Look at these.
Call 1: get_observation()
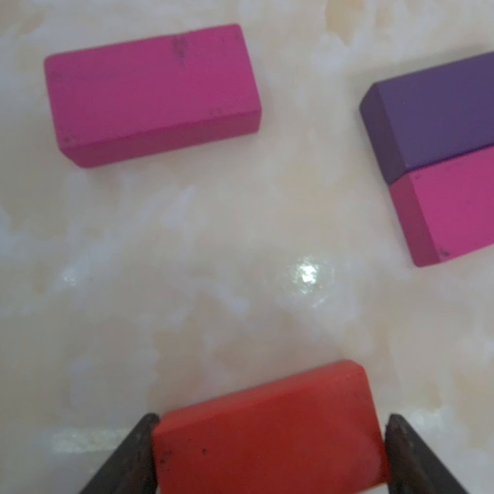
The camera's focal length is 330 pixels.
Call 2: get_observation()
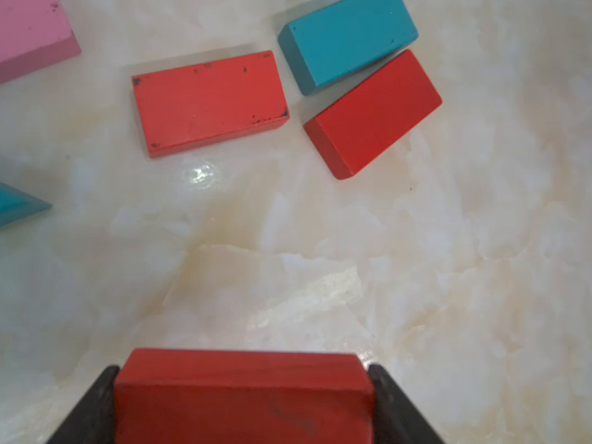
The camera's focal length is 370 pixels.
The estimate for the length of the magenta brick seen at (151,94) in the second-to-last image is 59mm.
